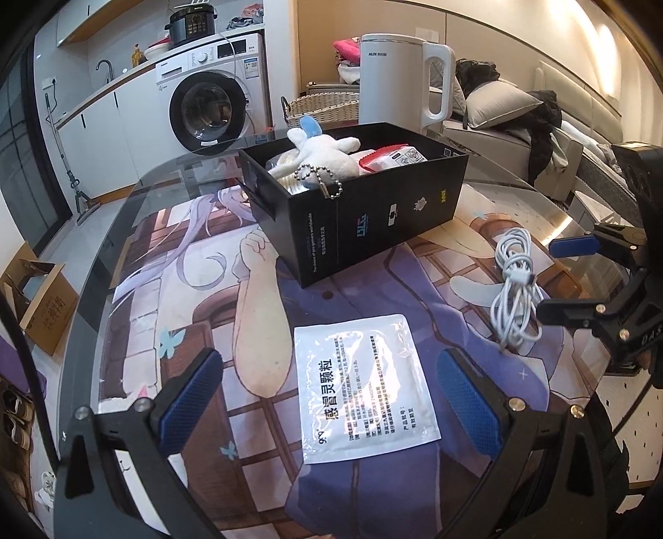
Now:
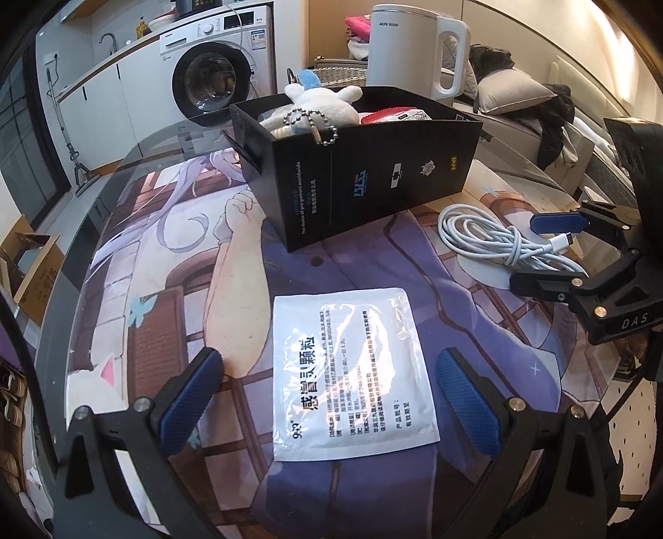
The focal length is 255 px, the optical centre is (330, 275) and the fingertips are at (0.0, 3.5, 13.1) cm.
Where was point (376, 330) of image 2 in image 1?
[382, 351]
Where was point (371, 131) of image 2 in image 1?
[370, 180]
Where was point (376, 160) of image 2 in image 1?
[375, 203]
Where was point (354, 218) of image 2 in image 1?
[358, 254]
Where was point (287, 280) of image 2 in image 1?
[304, 313]
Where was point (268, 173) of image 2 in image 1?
[283, 222]
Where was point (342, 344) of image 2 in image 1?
[355, 364]
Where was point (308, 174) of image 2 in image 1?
[318, 223]
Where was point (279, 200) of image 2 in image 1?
[294, 246]
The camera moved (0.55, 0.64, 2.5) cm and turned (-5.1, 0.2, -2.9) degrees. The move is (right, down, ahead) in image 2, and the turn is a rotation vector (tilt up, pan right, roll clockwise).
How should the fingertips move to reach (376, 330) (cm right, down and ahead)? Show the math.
Match in image 1: (382, 351)
Lens distortion: small
Without the rotation = (382, 351) rotated by (5.1, -0.2, 2.9) degrees = (377, 329)
Disparity in x = 377 − 376 = 1 px, too small to triangulate
Depth by eye ≈ 12.1 cm
Right of the camera = (x − centre x) × depth ÷ focal length = (376 − 330) × 12.1 ÷ 255 = 2.2 cm
Down from the camera = (y − centre y) × depth ÷ focal length = (330 − 275) × 12.1 ÷ 255 = 2.6 cm
Offset = (right, down, depth) − fingertips = (2.2, 2.6, 12.1) − (0.0, 3.5, 13.1) = (2.2, -0.9, -1.0) cm
Between the fingers? maybe
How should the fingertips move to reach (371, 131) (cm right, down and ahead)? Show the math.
Match in image 1: (370, 180)
Lens distortion: too large to triangulate
Depth by eye ≈ 12.2 cm
Right of the camera ≈ 2.2 cm
Down from the camera ≈ -7.9 cm
Offset = (right, down, depth) − fingertips = (2.2, -7.9, 12.2) − (0.0, 3.5, 13.1) = (2.2, -11.4, -0.9) cm
Between the fingers? no
